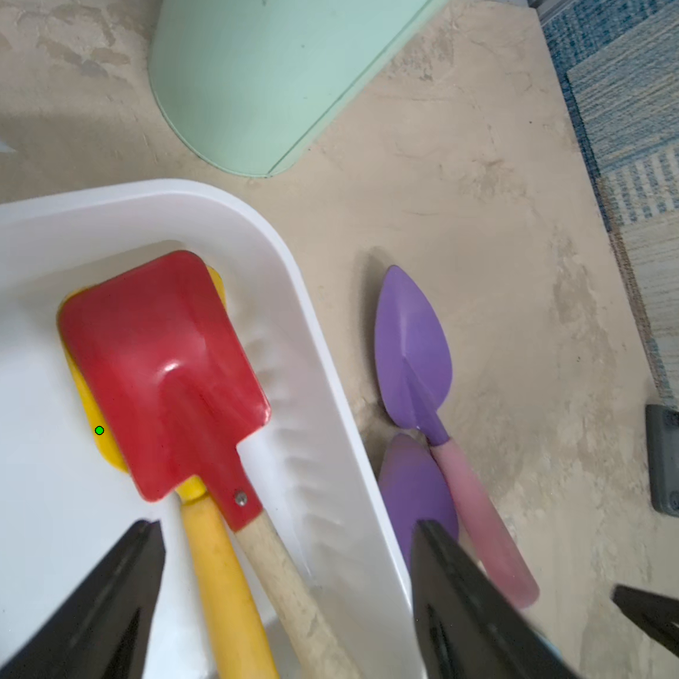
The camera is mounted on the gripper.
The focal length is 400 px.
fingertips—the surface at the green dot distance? Approximately 11.0 centimeters.
